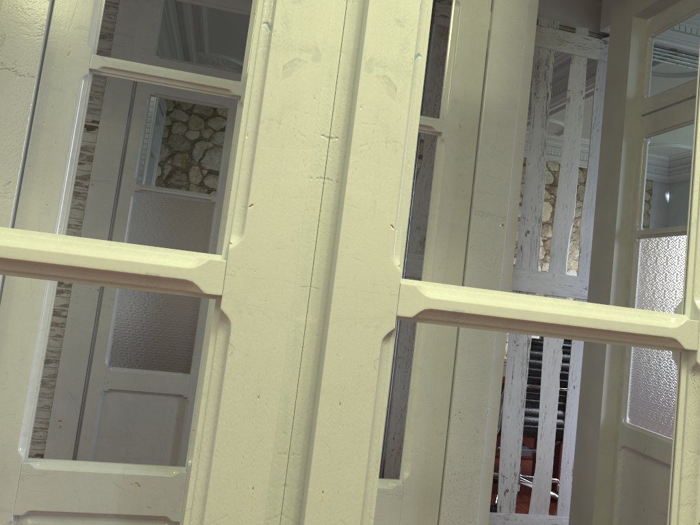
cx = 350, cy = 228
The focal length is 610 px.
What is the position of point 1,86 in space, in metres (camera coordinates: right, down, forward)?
(-0.75, -0.31, 1.30)

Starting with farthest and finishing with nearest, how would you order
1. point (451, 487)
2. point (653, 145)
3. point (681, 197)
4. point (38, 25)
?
point (653, 145), point (681, 197), point (451, 487), point (38, 25)

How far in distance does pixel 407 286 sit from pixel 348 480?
19cm

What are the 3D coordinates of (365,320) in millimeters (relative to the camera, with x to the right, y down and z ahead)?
(15, 88, 575)

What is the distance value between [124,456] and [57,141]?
1.90 meters

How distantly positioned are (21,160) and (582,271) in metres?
2.82

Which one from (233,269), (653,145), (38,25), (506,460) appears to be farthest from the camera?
(506,460)

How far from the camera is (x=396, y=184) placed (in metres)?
0.59

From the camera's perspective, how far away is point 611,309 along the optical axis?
646mm

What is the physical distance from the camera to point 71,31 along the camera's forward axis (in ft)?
4.44

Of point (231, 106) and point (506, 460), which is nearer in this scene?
point (231, 106)

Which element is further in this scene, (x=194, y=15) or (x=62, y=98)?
(x=194, y=15)

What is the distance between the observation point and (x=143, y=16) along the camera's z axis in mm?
2866

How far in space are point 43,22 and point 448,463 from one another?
4.50 feet

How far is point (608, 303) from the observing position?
9.32ft

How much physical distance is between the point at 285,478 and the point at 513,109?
1224 mm

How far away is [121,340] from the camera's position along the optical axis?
9.05 feet

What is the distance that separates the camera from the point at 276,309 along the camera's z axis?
1.83 feet

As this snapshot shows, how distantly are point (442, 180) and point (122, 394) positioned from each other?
1.97 metres

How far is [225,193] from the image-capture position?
1.42 metres

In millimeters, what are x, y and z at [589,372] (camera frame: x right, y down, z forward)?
(1150, 689, 2905)

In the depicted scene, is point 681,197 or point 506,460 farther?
point 506,460

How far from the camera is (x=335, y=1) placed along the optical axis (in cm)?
62
